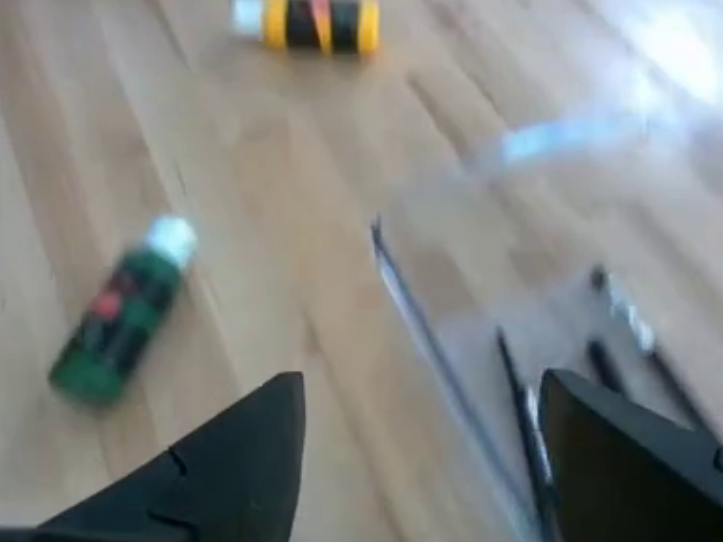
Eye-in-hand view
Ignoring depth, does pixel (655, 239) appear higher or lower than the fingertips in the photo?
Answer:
higher
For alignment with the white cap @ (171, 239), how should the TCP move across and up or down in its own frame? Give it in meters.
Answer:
left: 0.119 meters, down: 0.027 meters
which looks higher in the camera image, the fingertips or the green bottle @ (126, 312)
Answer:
the green bottle @ (126, 312)
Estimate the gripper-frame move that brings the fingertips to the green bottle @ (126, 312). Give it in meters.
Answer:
left: 0.131 meters, down: 0.052 meters, forward: 0.173 meters
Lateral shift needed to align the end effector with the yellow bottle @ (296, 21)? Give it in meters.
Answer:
left: 0.068 meters
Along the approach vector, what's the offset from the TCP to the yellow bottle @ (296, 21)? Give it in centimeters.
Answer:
35.6 centimeters
